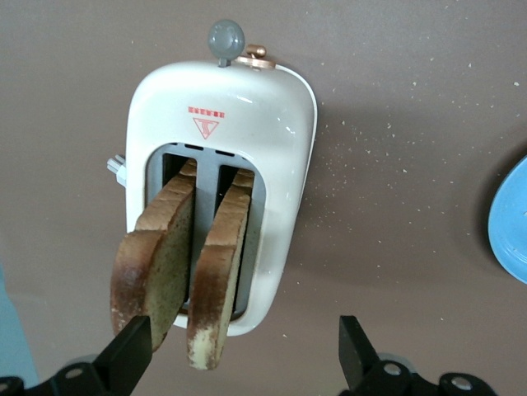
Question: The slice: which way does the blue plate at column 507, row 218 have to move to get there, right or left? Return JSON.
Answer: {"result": "left"}

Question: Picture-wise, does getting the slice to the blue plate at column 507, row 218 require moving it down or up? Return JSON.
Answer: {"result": "up"}

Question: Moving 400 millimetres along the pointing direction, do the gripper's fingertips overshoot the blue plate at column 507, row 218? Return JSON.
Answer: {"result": true}

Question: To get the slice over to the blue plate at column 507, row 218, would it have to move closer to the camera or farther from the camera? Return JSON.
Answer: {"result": "farther"}

